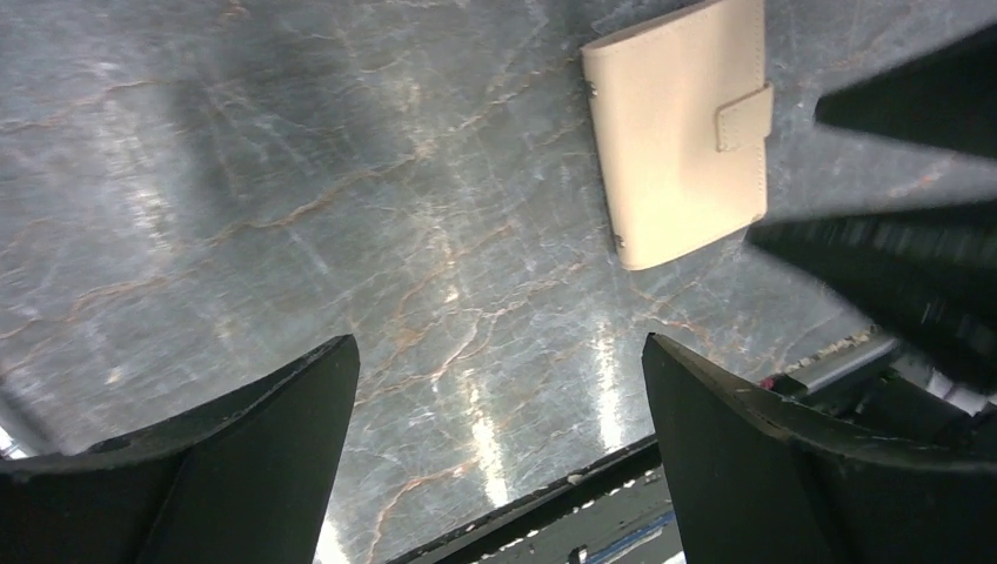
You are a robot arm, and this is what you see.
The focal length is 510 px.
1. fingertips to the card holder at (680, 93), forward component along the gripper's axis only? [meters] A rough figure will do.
Approximately 0.11 m
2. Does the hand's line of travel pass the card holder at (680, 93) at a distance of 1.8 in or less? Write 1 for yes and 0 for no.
0
